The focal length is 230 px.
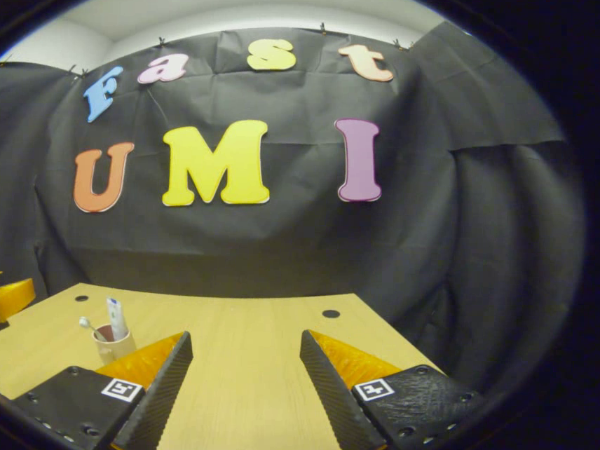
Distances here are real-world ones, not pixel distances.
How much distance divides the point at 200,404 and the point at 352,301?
1.894ft

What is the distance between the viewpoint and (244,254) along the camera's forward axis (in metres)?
0.670

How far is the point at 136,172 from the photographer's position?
0.590 metres

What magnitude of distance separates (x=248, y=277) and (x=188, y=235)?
24.7 centimetres

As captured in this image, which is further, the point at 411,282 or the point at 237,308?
the point at 411,282

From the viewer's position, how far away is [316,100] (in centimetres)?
67.0

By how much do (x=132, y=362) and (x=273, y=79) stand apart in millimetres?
908

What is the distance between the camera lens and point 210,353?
0.362 meters

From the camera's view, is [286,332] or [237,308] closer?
[286,332]

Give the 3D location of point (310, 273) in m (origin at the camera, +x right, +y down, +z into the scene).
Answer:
(0.037, 0.174, 0.711)

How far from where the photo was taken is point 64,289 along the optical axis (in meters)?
0.453

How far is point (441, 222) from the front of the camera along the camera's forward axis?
2.285 feet

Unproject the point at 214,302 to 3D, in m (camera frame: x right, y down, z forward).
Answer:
(-0.258, 0.274, 0.618)

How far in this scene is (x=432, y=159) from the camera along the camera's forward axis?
26.72 inches

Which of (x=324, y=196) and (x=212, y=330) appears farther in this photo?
(x=324, y=196)

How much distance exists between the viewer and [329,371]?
0.087 m

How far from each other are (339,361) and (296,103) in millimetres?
794

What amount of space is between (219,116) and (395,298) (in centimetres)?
95.2

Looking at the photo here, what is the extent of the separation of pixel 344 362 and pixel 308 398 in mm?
291

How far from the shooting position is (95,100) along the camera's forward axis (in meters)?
0.511

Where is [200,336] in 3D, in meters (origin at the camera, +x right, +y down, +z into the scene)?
(-0.217, 0.296, 0.421)
